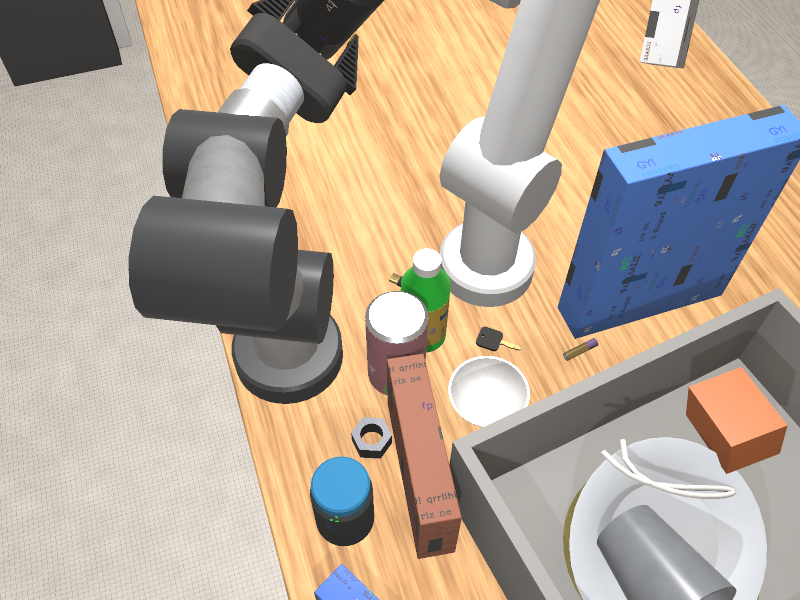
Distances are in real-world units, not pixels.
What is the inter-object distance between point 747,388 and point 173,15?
3.480 ft

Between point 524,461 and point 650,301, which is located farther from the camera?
point 650,301

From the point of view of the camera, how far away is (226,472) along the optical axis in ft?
5.182

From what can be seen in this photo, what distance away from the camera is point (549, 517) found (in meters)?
0.823

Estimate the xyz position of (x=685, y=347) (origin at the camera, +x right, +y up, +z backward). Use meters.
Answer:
(0.293, -0.049, -0.815)

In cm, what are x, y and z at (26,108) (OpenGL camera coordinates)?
(-103.2, 52.9, -219.4)

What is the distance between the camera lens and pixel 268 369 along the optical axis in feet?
2.910

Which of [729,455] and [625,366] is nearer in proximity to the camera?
[729,455]

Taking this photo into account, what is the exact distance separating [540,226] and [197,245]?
0.591 metres

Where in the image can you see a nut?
(371,427)

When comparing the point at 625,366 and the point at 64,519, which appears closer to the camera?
the point at 625,366

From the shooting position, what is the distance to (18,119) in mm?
2168

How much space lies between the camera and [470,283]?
37.72 inches

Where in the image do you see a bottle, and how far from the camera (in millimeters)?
[430,293], 855 millimeters

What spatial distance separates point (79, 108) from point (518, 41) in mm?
1776

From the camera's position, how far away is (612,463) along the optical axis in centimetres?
71.9

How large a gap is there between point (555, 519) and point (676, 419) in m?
0.188

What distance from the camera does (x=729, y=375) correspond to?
0.774 meters

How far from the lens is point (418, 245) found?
40.83 inches
